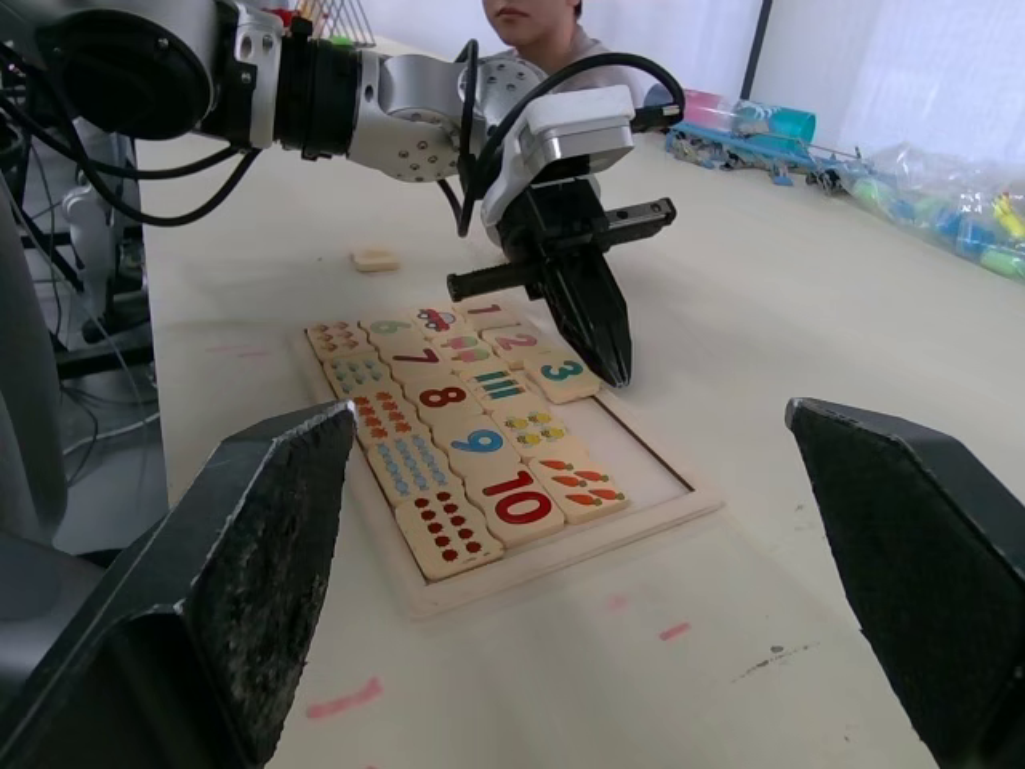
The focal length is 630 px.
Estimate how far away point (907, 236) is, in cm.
57.0
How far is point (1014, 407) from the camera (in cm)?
32.1
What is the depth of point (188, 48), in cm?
27.3
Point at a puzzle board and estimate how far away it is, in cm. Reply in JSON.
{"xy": [486, 484], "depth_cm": 23.9}
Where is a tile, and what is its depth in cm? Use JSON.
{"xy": [442, 527], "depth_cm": 21.9}
